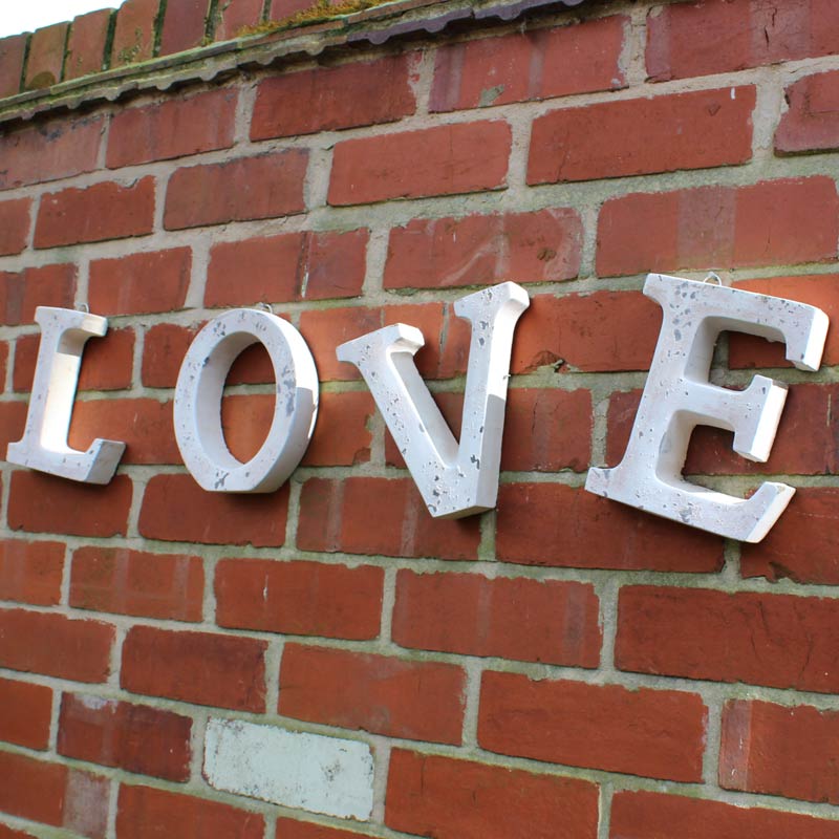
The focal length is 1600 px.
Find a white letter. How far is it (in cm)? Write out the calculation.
Location: (709, 406)
Endpoints: (675, 519), (743, 293)
Size in pixels = sqrt((743 - 675)^2 + (519 - 293)^2) = 236 px
True size: about 18.7 cm
Distance from the camera = focal length * true size / size in pixels = 1600 * 18.7 / 236 = 126.8 cm
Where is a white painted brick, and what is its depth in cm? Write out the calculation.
Location: (289, 767)
Endpoints: (206, 748), (371, 788)
Size in pixels = sqrt((371 - 206)^2 + (788 - 748)^2) = 170 px
True size: about 15.3 cm
Distance from the camera = focal length * true size / size in pixels = 1600 * 15.3 / 170 = 144.0 cm
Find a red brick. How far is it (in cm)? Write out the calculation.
Location: (594, 725)
Endpoints: (480, 710), (703, 741)
Size in pixels = sqrt((703 - 480)^2 + (741 - 710)^2) = 225 px
True size: about 18.2 cm
Distance from the camera = focal length * true size / size in pixels = 1600 * 18.2 / 225 = 129.4 cm
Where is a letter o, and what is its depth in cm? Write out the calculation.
Location: (212, 388)
Endpoints: (233, 491), (258, 310)
Size in pixels = sqrt((258 - 233)^2 + (491 - 310)^2) = 183 px
True size: about 16.9 cm
Distance from the camera = focal length * true size / size in pixels = 1600 * 16.9 / 183 = 147.8 cm
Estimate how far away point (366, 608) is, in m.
1.421
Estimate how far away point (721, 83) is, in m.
1.330
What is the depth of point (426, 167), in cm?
146.2
